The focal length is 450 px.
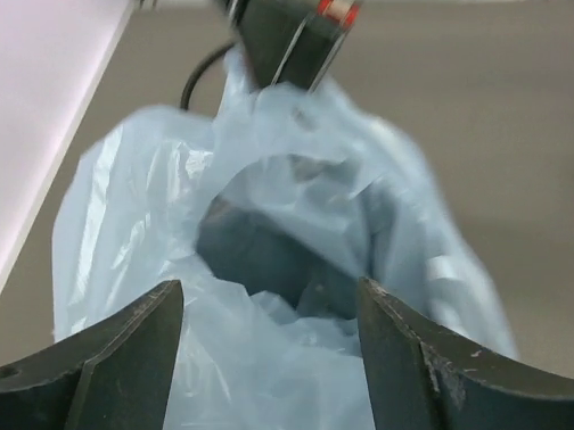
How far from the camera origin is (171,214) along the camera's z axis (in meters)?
0.200

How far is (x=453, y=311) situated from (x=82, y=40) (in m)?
0.731

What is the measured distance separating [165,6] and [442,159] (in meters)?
0.530

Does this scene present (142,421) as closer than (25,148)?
Yes

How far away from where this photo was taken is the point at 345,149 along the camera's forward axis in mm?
241

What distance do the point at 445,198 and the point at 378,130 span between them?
0.832 feet

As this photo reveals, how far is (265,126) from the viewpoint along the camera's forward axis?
0.230 m

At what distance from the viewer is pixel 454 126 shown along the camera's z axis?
518 mm

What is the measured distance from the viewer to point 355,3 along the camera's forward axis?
229 millimetres

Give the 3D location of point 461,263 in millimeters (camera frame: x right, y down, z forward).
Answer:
(87, 24, 226)

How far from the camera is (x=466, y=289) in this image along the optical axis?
217 millimetres

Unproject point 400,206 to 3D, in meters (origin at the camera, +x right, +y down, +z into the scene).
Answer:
(0.060, -0.004, 0.239)

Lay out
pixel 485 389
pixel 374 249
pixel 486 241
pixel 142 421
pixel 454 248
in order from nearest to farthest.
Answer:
1. pixel 485 389
2. pixel 142 421
3. pixel 454 248
4. pixel 374 249
5. pixel 486 241

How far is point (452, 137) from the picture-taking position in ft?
1.687

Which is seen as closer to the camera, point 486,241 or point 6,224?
point 486,241

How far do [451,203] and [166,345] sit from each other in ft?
1.375

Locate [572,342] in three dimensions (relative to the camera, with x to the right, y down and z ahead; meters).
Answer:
(0.256, 0.115, 0.404)

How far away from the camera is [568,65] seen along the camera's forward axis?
51.2 centimetres

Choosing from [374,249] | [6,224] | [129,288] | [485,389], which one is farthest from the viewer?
[6,224]

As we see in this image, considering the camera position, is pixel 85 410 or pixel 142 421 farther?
pixel 142 421

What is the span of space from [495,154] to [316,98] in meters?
0.307

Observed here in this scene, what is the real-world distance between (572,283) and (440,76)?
0.904 ft

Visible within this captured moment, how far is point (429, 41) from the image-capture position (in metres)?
0.574
